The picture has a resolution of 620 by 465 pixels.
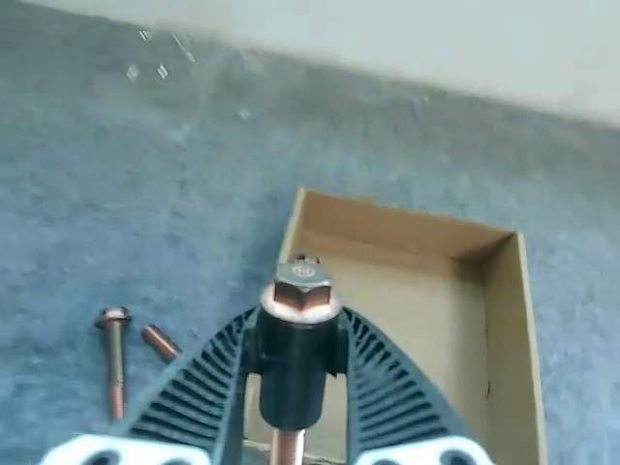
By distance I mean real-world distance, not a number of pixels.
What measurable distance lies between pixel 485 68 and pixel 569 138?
10.8 cm

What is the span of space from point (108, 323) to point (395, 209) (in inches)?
7.60

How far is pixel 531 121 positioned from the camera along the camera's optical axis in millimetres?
438

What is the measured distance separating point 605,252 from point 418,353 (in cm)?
19.1

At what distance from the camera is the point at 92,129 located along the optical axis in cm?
36.3

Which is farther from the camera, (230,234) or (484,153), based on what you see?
(484,153)

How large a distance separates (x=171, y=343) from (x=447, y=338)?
0.179 meters

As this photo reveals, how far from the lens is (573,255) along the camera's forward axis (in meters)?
0.351

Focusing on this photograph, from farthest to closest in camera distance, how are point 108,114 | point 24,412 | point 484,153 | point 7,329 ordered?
point 484,153 → point 108,114 → point 7,329 → point 24,412

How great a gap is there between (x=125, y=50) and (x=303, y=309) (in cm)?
41.2

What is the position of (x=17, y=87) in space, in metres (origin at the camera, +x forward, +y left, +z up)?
(0.379, 0.264, 0.126)

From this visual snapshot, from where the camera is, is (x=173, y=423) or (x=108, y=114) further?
(x=108, y=114)

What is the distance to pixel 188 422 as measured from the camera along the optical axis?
8.2 cm

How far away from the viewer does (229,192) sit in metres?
0.344

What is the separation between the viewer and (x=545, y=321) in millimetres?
315

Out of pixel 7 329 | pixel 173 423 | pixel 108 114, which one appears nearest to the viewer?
pixel 173 423

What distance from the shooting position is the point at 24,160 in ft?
1.104

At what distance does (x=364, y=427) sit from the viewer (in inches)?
3.15

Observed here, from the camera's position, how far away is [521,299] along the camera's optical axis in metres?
0.266

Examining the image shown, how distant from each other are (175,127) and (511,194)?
0.295 meters

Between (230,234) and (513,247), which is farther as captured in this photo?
(230,234)

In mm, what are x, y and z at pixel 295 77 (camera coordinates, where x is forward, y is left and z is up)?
(432, 26, 154)

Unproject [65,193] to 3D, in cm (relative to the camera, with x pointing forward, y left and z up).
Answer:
(32.4, 19.0, 2.9)
